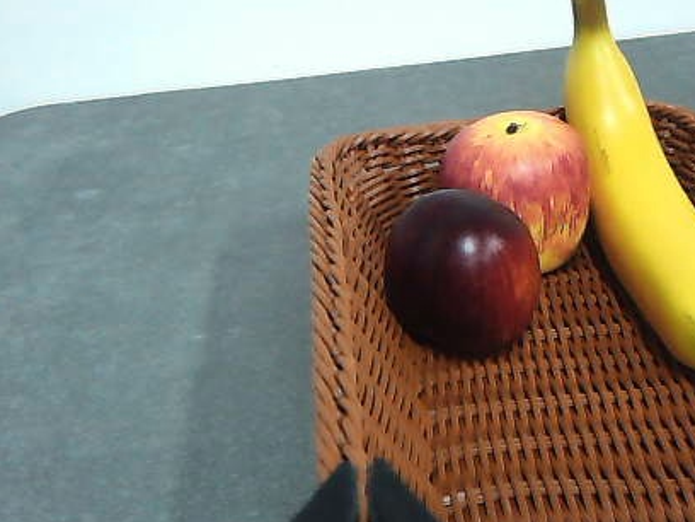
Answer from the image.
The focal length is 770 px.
Which side of the banana at (689, 287), right or left, should a spoon go if it must sit between the banana at (689, 287) and the red-yellow apple at (523, 159) in the picture?
Left.
If you stood where the camera is, facing the same way, which way, left or right, would you turn your head to look straight at the banana at (689, 287)?
Right.
Which vertical edge of the picture, right or left, is nearest to the red-yellow apple at (523, 159)?
Right.
If your eyes travel down the frame, which of the red-yellow apple at (523, 159) or the dark red-purple fruit at (462, 266) is the final one they meet?
The dark red-purple fruit.
Which way should the gripper drift, right or left, to steer clear of the dark red-purple fruit at (462, 266)?
Left.
